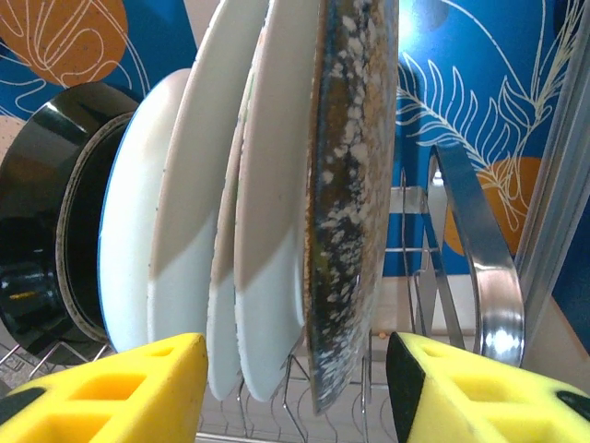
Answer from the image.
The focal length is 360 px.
Question: please estimate depth for the speckled grey plate near (354, 185)
Round it.
Answer: 4 in

Question: So how far away from us is the point at (356, 189) in this picture? Round it.
Answer: 4 in

Question: What is the depth value of the point at (192, 36)? Round it.
Answer: 15 in

Question: 18 in — is the point at (94, 93) closer than that to the camera? Write 1 for yes and 0 for no.
Answer: 1

Question: Find the depth of the point at (284, 419). Round it.
Answer: 19 in

Question: how far away is the point at (570, 323) from the camera in this shot
Round it.
Answer: 18 in

Question: Between the speckled grey plate near (354, 185) and the point at (51, 404), what's the distance? Round it.
Answer: 3 in

Question: Verify: the point at (51, 404) has smaller depth from the camera than the point at (546, 246). Write 1 for yes and 0 for no.
Answer: 1

